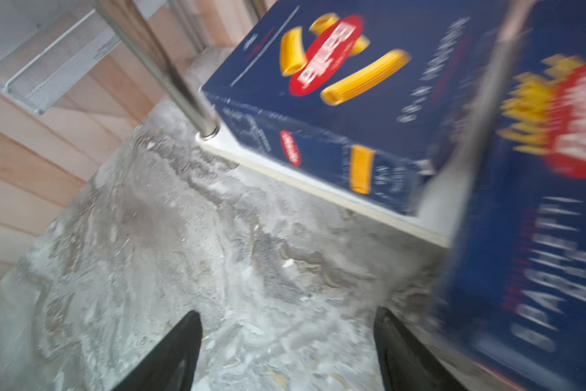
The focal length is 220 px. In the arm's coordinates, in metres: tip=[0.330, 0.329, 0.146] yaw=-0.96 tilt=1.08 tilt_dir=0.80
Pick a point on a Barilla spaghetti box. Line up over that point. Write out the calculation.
Barilla spaghetti box: pixel (533, 241)
Where the gripper would land: (331, 336)
Gap right in the picture ≈ 0.116 m
Gap up in the picture ≈ 0.030 m
Picture right, in the arm's axes = (cos(yaw), sin(yaw)) = (cos(-0.96), sin(-0.96)) = (0.574, -0.819)
Picture up, in the arm's axes = (-sin(yaw), cos(yaw)) = (0.819, 0.574)
Move = gap right × picture right + gap up × picture up = 0.116 × (0.574, -0.819) + 0.030 × (0.819, 0.574) = (0.091, -0.078) m
New position = tip + move = (0.330, 0.329) + (0.091, -0.078) = (0.421, 0.251) m
Distance to move = √(0.091² + (-0.078)²) = 0.120 m
Lined up to begin with (within 0.02 m)? 0.120 ≥ 0.02, so no
